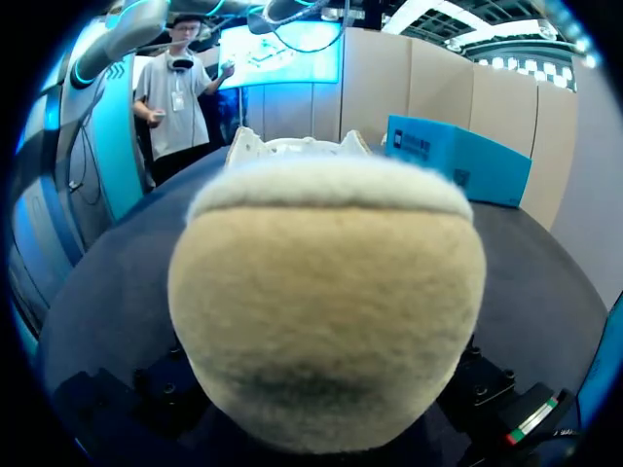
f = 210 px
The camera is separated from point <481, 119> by 1.433 m.
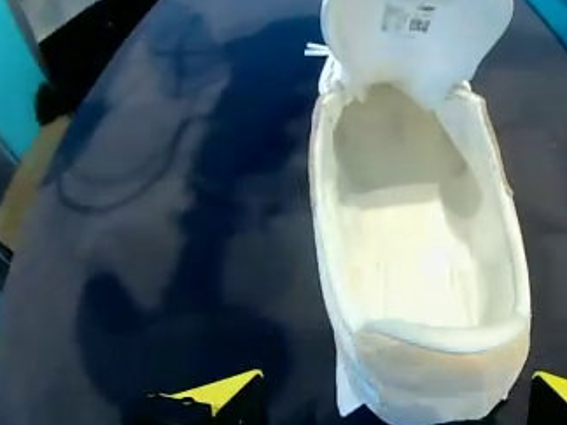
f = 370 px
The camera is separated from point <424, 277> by 0.188 m.
